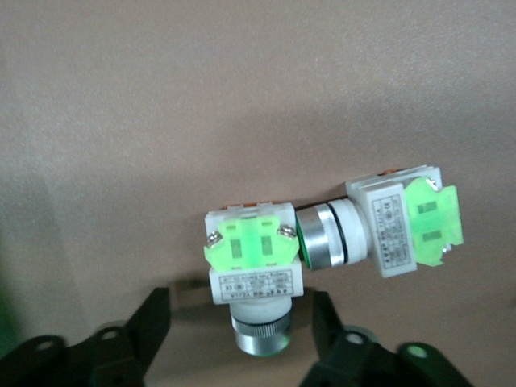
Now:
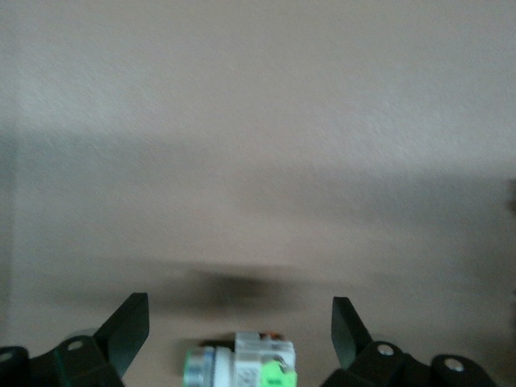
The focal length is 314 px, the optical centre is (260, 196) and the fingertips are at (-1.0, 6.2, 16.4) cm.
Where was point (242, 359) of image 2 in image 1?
[374, 189]
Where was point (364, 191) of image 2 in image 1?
out of view
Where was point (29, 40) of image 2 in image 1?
out of view
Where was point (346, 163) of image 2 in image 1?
out of view
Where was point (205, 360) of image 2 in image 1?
[324, 215]
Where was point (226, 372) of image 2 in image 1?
[357, 218]
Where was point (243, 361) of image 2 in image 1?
[377, 190]
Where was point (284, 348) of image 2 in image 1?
[420, 170]
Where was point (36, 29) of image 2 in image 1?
out of view
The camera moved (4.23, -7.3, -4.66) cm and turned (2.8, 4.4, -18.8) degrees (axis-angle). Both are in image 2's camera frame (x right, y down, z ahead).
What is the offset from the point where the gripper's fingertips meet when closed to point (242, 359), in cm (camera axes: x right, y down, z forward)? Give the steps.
Match in image 1: (374, 189)
Lens distortion: small
With the camera's turn undone = (374, 189) rotated by (-2.8, -4.4, 18.8) degrees = (342, 237)
Disparity in y = 237 - 359 = -122 px
Pixels from centre = 237 - 196 = 41 px
Depth = (focal length * move down - pixels from centre * move ahead) / disparity = (314 * (-7.3) - 41 * (-4.66)) / (-122) = (-2292.2 - (-191.06)) / (-122) = -2101.14 / (-122) = 17.2 cm
Right of the camera = (x - centre x) * depth / focal length = (242 - 260) * 17.2 / 314 = -1.0 cm
Down from the camera = (y - centre y) * depth / focal length = (359 - 196) * 17.2 / 314 = 8.9 cm
From the fingertips = (right, down, depth) - fingertips = (-1.0, 8.9, 17.2) - (-1.0, 6.2, 16.4) = (0.0, 2.7, 0.8) cm
Between the fingers? no
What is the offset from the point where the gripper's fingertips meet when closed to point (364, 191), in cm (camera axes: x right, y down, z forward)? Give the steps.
Match in image 1: out of view, so can't triangulate
Depth: about 18.3 cm
Right of the camera = (x - centre x) * depth / focal length = (364 - 260) * 18.3 / 314 = 6.1 cm
Down from the camera = (y - centre y) * depth / focal length = (191 - 196) * 18.3 / 314 = -0.3 cm
From the fingertips = (right, down, depth) - fingertips = (6.1, -0.3, 18.3) - (-1.0, 6.2, 16.4) = (7.1, -6.5, 1.9) cm
Between the fingers? no
